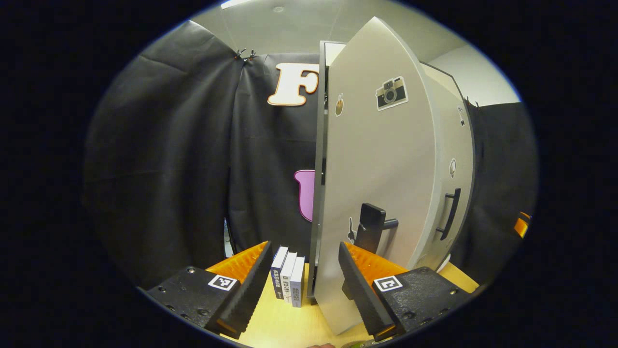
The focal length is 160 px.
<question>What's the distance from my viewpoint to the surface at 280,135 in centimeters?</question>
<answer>Measured from the camera, the surface at 280,135 is 67.9 cm away.</answer>
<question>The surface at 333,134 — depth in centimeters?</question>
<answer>From the viewpoint of this photo, the surface at 333,134 is 30.3 cm away.</answer>
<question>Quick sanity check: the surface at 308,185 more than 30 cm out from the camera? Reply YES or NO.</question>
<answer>YES</answer>
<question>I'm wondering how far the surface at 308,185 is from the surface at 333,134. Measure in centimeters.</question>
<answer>The surface at 333,134 and the surface at 308,185 sit about 43.0 cm from each other.</answer>
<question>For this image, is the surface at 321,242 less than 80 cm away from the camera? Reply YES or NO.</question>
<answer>YES</answer>
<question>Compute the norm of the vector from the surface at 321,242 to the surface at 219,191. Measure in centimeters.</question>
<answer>The segment joining the surface at 321,242 and the surface at 219,191 has a length of 49.2 cm.</answer>
